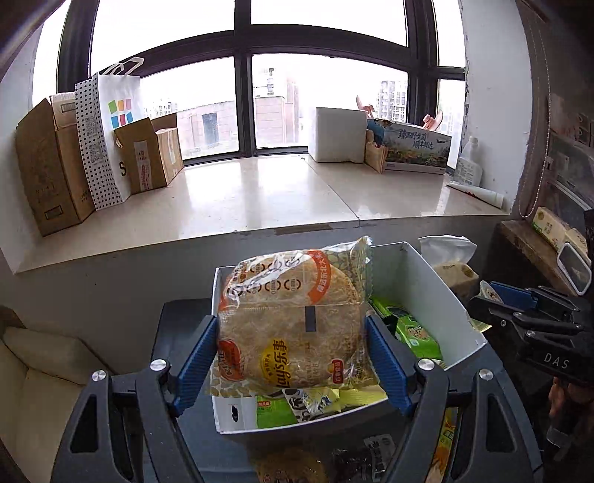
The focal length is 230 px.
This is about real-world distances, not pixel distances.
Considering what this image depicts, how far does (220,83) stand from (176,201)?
1.693 feet

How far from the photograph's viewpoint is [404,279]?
34.1cm

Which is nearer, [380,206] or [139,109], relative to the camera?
[380,206]

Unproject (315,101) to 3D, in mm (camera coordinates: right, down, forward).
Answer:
(85, -591, 716)

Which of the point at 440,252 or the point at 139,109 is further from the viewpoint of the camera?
the point at 139,109

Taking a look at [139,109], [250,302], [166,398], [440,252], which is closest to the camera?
[166,398]

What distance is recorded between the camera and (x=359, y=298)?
0.109 m

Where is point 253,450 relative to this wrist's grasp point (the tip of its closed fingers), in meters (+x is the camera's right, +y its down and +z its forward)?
(-0.048, 0.194, 0.066)

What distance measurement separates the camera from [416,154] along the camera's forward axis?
0.609 m

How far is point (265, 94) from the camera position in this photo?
66.8 centimetres

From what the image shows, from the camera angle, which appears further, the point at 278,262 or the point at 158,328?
the point at 158,328

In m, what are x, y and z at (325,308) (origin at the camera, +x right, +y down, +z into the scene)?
(0.015, 0.024, 0.105)

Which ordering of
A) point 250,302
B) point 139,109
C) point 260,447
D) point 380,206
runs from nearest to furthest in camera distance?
point 250,302 < point 260,447 < point 380,206 < point 139,109

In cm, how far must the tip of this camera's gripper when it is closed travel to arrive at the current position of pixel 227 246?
24.8

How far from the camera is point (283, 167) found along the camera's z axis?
0.629m

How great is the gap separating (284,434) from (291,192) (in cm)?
42.7

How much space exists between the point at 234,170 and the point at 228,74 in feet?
1.307

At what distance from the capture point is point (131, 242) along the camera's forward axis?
328mm

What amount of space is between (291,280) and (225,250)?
0.264 meters

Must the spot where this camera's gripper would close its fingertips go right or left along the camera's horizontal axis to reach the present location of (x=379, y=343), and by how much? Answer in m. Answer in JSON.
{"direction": "right", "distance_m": 0.038}

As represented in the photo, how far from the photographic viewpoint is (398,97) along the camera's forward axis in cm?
72.7

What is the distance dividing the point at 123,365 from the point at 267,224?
2.125ft

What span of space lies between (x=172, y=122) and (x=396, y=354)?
87.6 cm

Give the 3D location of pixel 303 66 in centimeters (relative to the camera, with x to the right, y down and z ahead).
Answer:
(3.6, -70.1, 61.9)

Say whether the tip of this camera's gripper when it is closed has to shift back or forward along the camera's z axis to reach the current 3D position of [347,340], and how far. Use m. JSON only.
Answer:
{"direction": "back", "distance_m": 0.030}

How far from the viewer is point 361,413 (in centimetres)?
16.0

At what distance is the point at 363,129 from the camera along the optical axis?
23.84 inches
